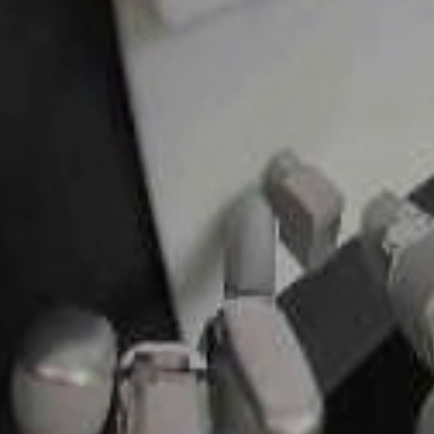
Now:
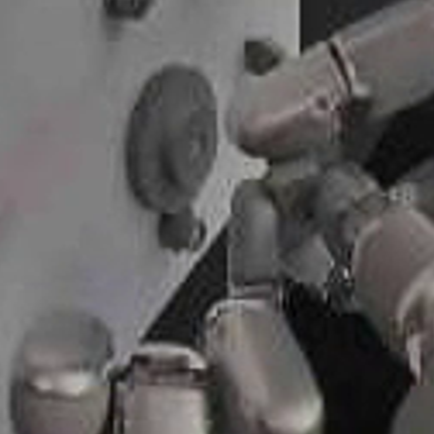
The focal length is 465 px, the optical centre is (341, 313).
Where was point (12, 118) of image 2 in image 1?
out of view
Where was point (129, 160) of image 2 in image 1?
out of view
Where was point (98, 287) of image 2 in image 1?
out of view
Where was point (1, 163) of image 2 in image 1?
out of view
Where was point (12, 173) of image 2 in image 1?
out of view
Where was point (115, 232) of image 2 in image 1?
out of view
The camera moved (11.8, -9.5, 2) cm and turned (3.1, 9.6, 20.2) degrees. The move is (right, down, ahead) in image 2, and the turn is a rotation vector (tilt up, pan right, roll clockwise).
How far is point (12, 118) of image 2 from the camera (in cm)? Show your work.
Match in image 1: out of view, so can't triangulate
Estimated depth ~ 13.2 cm
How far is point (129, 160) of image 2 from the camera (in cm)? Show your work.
Match in image 1: out of view, so can't triangulate
Estimated depth ~ 19.7 cm
